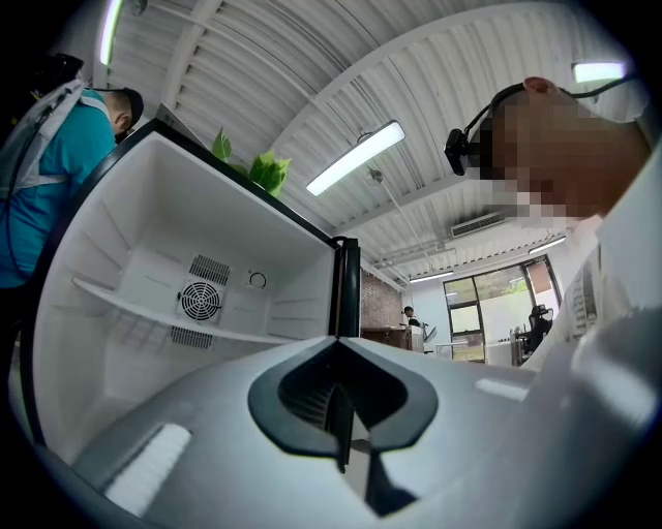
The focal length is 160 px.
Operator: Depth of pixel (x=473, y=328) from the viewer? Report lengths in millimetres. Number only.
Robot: 3116
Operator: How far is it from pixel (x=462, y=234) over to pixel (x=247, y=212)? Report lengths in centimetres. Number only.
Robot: 317.0
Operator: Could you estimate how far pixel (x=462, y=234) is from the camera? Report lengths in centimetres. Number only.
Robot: 228.7
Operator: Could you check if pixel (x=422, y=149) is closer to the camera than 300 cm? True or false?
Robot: true
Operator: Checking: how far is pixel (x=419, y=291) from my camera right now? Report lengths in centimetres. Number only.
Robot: 416.0
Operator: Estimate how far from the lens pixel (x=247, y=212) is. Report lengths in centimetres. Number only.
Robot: 23.5
